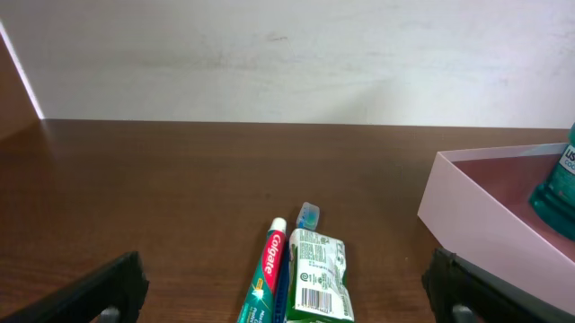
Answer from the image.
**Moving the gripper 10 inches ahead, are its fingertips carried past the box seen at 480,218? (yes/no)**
yes

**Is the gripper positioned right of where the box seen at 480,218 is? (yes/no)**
no

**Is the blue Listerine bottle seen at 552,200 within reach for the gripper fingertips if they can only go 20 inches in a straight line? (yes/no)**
yes

